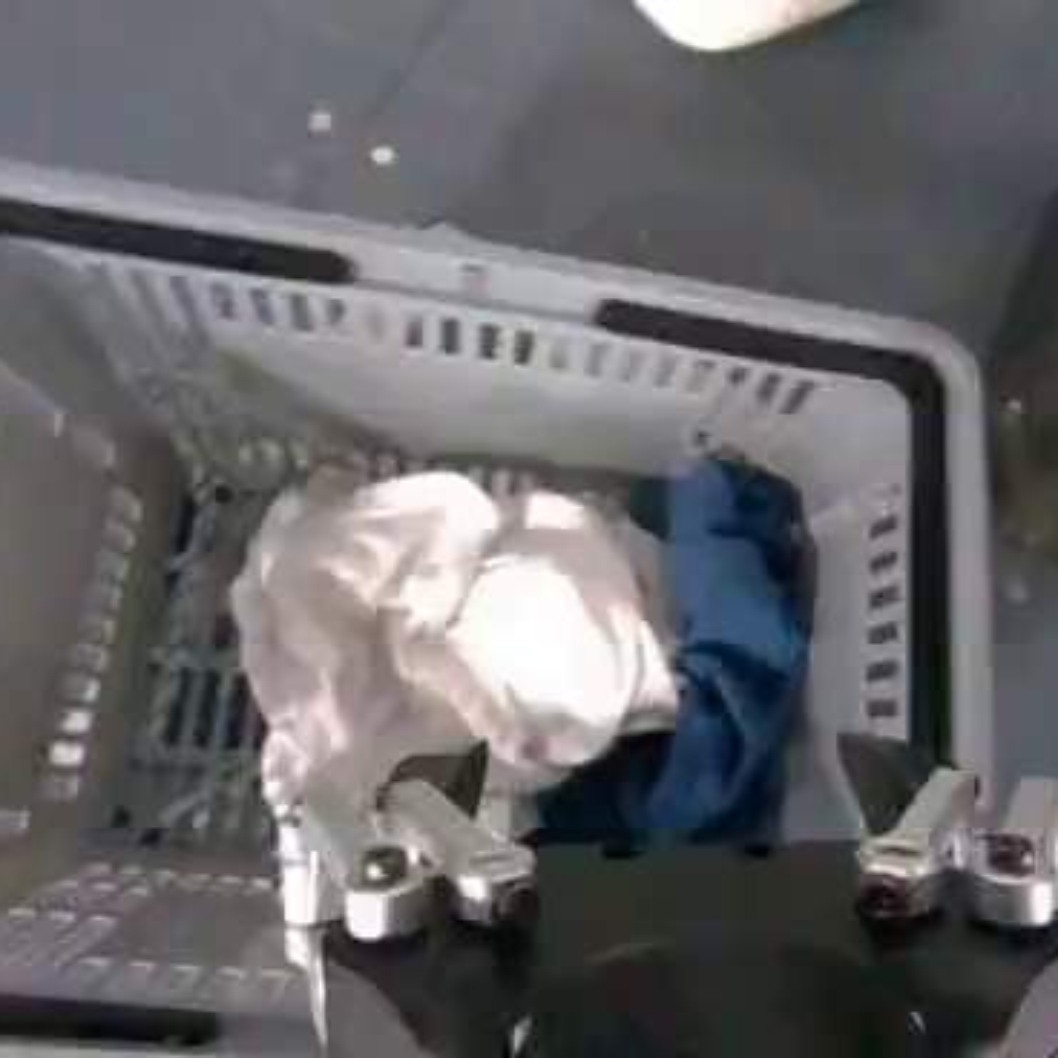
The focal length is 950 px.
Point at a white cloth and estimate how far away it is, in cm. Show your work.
Pixel: (441, 610)
Opposite edges: (242, 646), (650, 623)
Size in pixels = √((650 - 242)² + (646 - 623)²) = 409 px
Real size ≈ 18.5 cm
Depth = focal length × real size / size in pixels = 950 × 18.5 / 409 = 43.0 cm
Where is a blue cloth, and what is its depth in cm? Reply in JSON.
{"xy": [691, 783], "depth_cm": 43.5}
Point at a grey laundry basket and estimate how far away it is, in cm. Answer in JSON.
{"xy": [102, 346], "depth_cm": 42.5}
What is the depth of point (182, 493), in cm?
52.4
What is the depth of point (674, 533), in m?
0.467
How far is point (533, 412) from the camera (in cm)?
46.2
